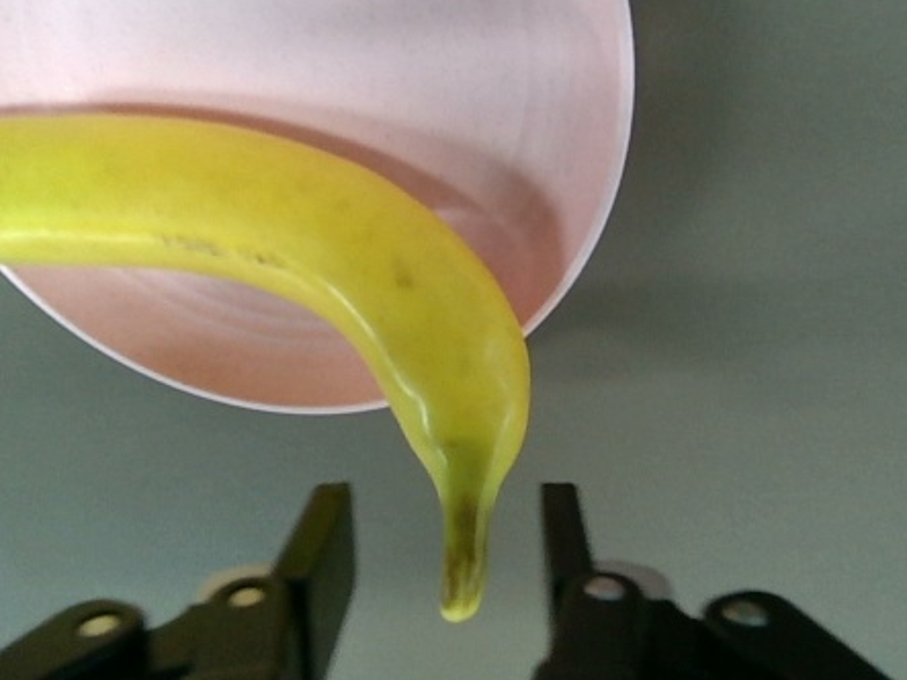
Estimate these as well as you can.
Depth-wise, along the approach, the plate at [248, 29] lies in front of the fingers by 5.6 centimetres.
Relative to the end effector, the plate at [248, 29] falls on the left.
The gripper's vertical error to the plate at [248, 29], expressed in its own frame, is 10.8 centimetres up.
